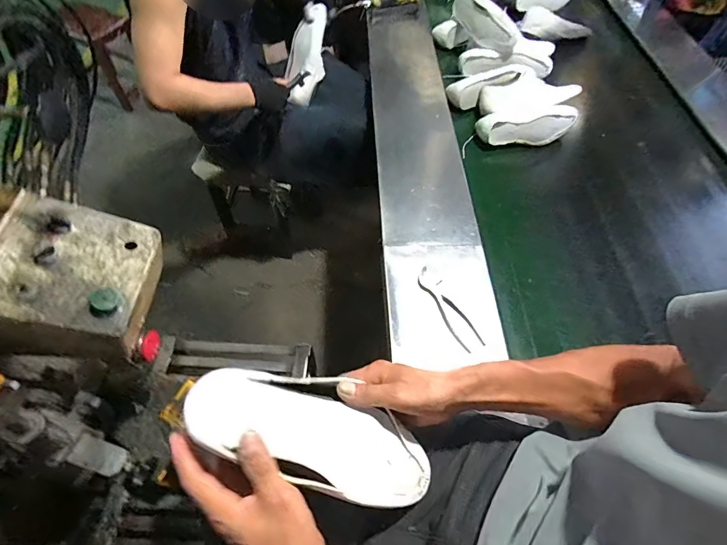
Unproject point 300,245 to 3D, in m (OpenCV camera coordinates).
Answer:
(-0.264, -0.112, 1.621)

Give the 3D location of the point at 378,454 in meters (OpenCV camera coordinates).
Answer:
(0.017, 0.196, 0.413)

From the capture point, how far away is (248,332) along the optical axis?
1526 mm

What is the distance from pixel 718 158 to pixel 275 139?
1256 mm

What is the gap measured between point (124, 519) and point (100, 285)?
26.13 inches

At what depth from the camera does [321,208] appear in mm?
1436

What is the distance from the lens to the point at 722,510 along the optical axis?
20.5cm

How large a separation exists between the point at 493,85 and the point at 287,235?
0.920 m

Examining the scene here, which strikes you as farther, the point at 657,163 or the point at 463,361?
the point at 657,163

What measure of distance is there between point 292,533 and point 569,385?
0.305 meters

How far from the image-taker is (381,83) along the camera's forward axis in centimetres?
109.5

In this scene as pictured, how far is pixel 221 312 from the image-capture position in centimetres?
149.4

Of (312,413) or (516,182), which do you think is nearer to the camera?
(312,413)

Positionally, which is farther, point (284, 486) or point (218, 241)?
point (218, 241)

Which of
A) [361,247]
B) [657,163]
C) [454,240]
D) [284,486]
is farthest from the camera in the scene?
[361,247]

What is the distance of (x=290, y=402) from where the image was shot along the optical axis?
0.392 metres

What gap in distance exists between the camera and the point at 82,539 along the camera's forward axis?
903mm

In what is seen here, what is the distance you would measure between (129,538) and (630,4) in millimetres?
2669

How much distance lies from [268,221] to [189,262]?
38.2 cm

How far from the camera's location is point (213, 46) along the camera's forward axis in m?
0.947

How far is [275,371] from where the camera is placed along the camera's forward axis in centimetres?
115.5

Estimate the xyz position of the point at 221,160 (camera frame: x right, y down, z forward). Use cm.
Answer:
(-45.4, -35.9, 123.1)

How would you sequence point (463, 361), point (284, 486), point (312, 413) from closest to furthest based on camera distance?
point (284, 486) → point (312, 413) → point (463, 361)
